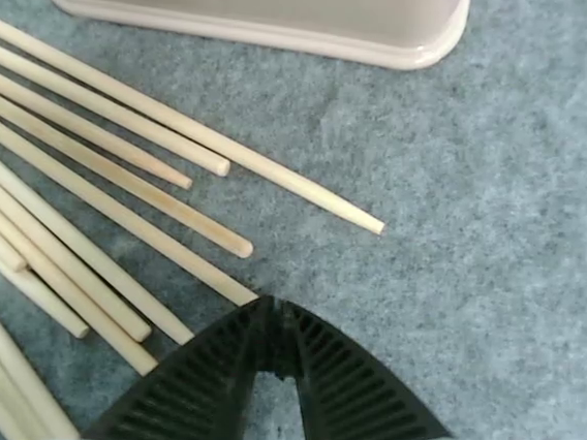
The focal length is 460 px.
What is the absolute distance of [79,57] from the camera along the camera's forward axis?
0.161 m

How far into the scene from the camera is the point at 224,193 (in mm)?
147

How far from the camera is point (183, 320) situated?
5.58 inches

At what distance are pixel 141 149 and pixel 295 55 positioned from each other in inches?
2.30

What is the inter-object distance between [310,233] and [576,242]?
3.02 inches

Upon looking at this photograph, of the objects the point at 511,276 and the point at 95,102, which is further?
the point at 95,102

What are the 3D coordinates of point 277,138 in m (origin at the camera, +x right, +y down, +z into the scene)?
(-0.005, -0.026, 0.148)

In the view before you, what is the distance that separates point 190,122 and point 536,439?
0.136 meters

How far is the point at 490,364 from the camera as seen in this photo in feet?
0.423

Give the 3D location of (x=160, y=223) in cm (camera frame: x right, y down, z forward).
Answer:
(-4.2, 0.1, 14.8)

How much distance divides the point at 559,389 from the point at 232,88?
132 millimetres

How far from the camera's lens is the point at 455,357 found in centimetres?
13.0

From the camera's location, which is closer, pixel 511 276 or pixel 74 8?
pixel 511 276

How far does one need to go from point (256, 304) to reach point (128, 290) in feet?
0.150

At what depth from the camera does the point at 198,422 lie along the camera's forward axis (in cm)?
8.2

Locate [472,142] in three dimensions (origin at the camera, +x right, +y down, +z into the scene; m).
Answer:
(0.055, -0.024, 0.141)

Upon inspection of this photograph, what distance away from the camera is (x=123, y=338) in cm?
13.9

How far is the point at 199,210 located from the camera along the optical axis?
0.482ft

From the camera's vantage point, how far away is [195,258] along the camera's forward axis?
0.142m

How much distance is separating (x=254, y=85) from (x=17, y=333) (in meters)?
0.107
